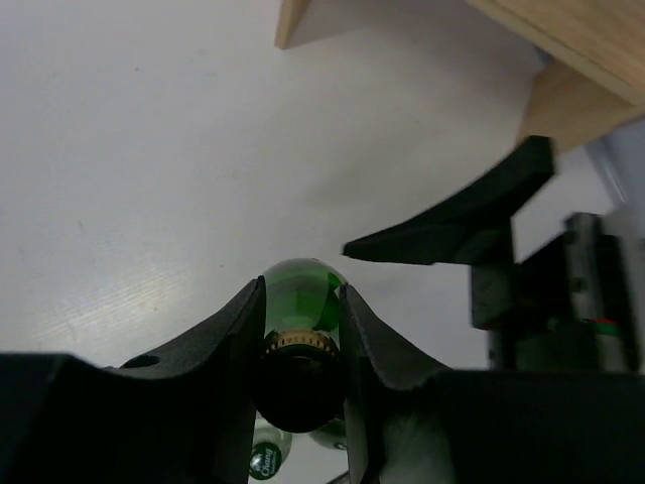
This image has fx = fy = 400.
(1) Determine whether the spot at x=176, y=247 is positioned at a distance of less than 30 cm from the camera. (Y/N)
Solution: N.
(2) For this image, determine the depth of the spot at x=576, y=196. Measure in centimetres.
Solution: 61.9 cm.
(3) Would you say the spot at x=267, y=27 sits under 120 cm away from the camera? (Y/N)
Solution: Y.
